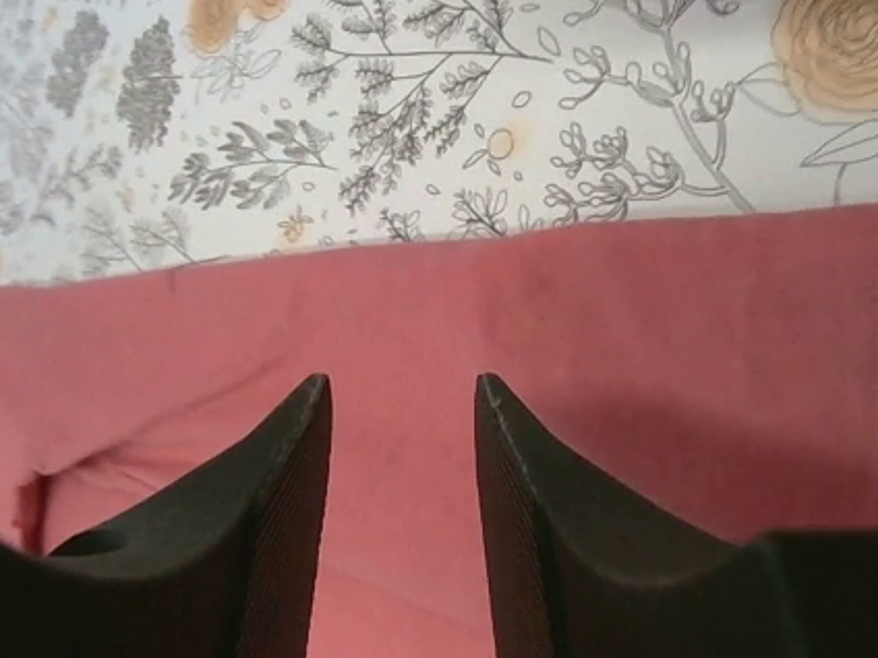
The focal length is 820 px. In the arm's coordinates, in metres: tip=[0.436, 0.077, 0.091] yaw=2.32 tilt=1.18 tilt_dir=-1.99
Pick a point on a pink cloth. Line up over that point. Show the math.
Pink cloth: pixel (818, 367)
Going straight down, the gripper lands at: (597, 395)
Gap right in the image ≈ 0.051 m
Gap up in the image ≈ 0.005 m
Image right, in the arm's axes = (cos(yaw), sin(yaw)) = (cos(2.32), sin(2.32)) = (-0.681, 0.732)
Image up, in the arm's axes = (-sin(yaw), cos(yaw)) = (-0.732, -0.681)
Move = gap right × image right + gap up × image up = 0.051 × (-0.681, 0.732) + 0.005 × (-0.732, -0.681) = (-0.038, 0.034) m
Target = tip + move = (0.436, 0.077) + (-0.038, 0.034) = (0.398, 0.111) m
Distance to move = √((-0.038)² + 0.034²) = 0.051 m
Lined up before the move (within 0.02 m)? 0.051 ≥ 0.02, so no
